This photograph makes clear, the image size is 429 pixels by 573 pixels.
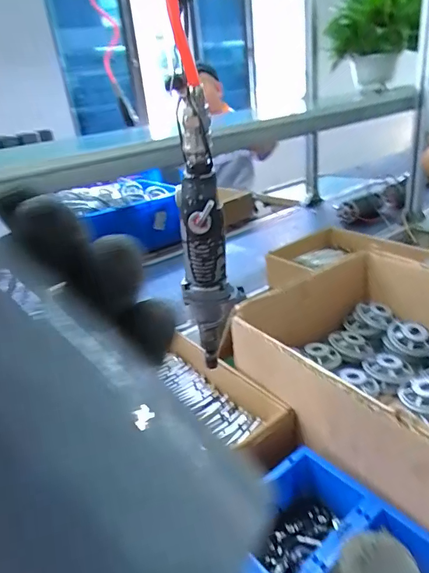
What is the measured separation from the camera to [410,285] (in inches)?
32.06

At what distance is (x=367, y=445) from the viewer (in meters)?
0.492

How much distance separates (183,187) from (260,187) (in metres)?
1.869

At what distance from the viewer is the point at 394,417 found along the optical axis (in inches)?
17.03

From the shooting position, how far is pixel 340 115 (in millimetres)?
1216

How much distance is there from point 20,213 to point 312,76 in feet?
5.492

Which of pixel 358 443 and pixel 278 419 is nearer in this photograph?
pixel 358 443

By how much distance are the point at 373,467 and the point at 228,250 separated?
955 mm

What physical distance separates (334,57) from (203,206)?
1.545 meters

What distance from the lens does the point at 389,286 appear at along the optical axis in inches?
32.66

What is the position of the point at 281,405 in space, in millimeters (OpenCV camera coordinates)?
(94, 165, 583)

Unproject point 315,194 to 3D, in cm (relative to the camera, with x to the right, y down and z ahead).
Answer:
(43.7, -40.2, 182.7)

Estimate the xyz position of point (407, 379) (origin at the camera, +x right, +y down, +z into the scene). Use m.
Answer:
(0.313, 0.151, 0.681)

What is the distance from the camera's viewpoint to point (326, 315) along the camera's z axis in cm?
87.5

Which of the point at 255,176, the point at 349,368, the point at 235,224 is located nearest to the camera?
the point at 349,368

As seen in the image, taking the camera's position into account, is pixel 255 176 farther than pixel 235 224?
Yes

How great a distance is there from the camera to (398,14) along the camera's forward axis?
4.446 ft

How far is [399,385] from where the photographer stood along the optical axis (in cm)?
68.0

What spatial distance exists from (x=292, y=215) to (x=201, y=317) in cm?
139.2

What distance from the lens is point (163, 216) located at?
1.400 m

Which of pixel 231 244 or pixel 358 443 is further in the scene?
pixel 231 244

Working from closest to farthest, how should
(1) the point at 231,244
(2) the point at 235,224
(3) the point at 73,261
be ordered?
(3) the point at 73,261
(1) the point at 231,244
(2) the point at 235,224

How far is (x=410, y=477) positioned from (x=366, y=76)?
1435 millimetres
